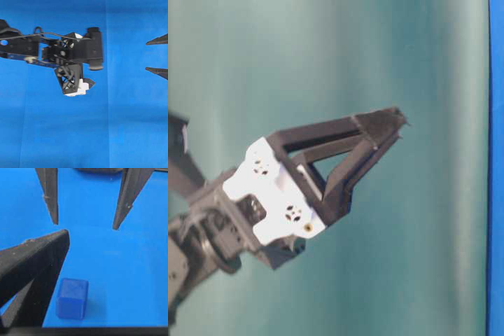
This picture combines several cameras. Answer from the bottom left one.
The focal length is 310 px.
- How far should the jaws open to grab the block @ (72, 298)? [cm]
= 3.6
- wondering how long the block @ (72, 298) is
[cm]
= 5.5
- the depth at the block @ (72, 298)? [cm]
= 40.3
